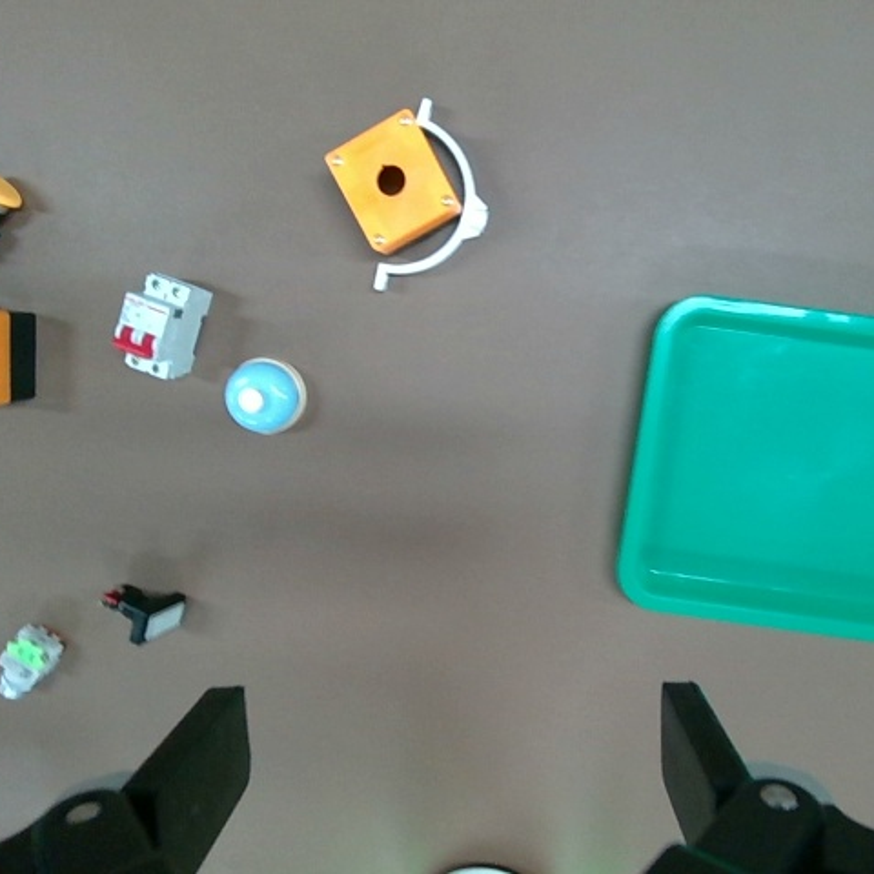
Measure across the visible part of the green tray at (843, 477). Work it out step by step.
Real size ≈ 26.0 cm
Edge pixels: (826, 632), (869, 318)
Apparent size = sqrt((869 - 826)^2 + (632 - 318)^2) = 317 px
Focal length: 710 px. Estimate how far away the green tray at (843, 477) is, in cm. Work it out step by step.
Distance from the camera = focal length * real size / apparent size = 710 * 26.0 / 317 = 58.2 cm
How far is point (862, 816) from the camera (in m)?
0.646
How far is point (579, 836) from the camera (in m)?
0.667
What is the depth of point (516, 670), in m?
0.641
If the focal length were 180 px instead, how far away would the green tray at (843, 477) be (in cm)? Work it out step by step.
Distance from the camera = focal length * real size / apparent size = 180 * 26.0 / 317 = 14.8 cm
